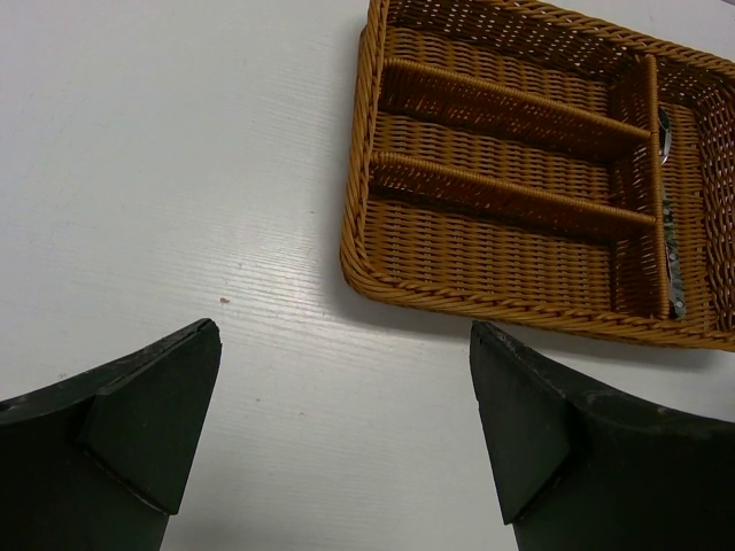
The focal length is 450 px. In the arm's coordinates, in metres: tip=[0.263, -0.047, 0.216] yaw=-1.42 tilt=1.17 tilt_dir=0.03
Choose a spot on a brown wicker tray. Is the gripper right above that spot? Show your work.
Brown wicker tray: pixel (496, 155)
Going straight down, the gripper lands at: (285, 370)
Offset right in the picture ~ 0.187 m
Offset up in the picture ~ 0.200 m
Picture right, in the arm's axes = (cos(yaw), sin(yaw)) = (cos(-1.42), sin(-1.42)) = (0.150, -0.989)
Picture up, in the arm's axes = (-sin(yaw), cos(yaw)) = (0.989, 0.150)
Move = offset right * picture right + offset up * picture up = 0.187 * (0.150, -0.989) + 0.200 * (0.989, 0.150) = (0.226, -0.155) m
New position = tip + move = (0.263, -0.047) + (0.226, -0.155) = (0.489, -0.202) m
Distance to move = sqrt(0.226**2 + (-0.155)**2) = 0.274 m
Lined up (within 0.02 m)? 0.274 >= 0.02, so no
